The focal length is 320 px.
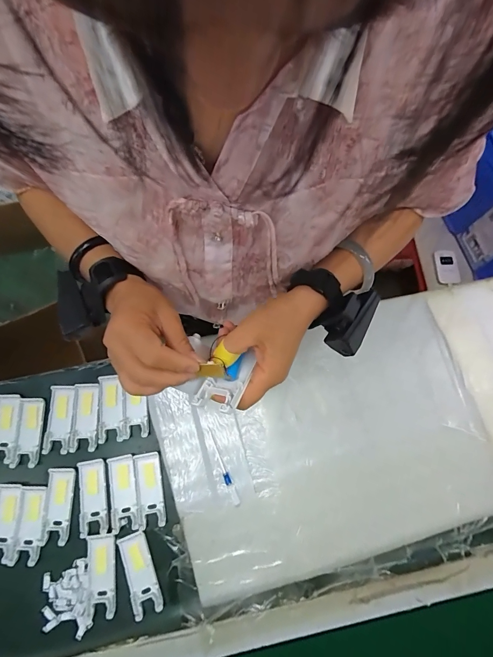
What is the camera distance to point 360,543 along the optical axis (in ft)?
1.552

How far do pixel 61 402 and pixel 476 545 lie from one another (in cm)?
66.8

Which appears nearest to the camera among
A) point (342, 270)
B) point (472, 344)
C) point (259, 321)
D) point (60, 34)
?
point (60, 34)

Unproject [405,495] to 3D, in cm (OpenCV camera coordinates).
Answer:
(24.3, 25.6, 49.0)

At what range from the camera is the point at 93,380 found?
53.2 cm

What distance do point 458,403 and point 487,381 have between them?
6.4cm

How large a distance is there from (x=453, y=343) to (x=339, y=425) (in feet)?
0.784

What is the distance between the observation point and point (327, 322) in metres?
0.330

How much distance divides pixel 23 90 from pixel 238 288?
8.74 inches

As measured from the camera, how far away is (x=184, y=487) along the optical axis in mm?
487

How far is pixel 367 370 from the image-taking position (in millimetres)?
545

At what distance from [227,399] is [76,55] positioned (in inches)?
10.21

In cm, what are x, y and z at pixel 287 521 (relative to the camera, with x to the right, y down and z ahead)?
(6.0, 28.8, 47.7)

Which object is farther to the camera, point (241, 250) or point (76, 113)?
point (241, 250)

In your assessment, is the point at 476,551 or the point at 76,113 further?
the point at 476,551

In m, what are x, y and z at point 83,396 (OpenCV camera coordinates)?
(-0.270, 0.113, 0.530)

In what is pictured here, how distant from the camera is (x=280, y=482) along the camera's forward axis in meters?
0.493

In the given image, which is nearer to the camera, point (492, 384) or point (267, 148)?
point (267, 148)

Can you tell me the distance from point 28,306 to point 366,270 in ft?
4.900

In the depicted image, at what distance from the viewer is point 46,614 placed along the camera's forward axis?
454mm

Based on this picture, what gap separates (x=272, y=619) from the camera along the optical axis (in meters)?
0.446

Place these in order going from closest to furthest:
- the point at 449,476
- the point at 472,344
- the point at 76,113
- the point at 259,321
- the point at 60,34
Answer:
the point at 60,34 < the point at 76,113 < the point at 259,321 < the point at 449,476 < the point at 472,344

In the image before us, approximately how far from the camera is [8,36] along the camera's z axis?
18.4 cm
